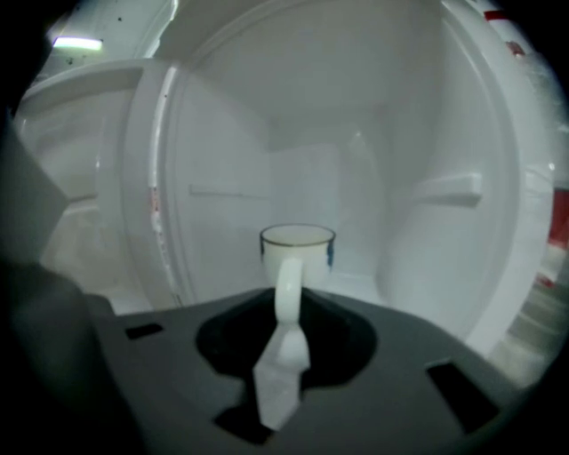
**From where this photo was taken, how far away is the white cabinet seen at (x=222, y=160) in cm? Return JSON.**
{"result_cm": 15.4}

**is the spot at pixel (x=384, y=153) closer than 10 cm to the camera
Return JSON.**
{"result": false}

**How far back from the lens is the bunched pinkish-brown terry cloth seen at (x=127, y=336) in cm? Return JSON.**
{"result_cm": null}

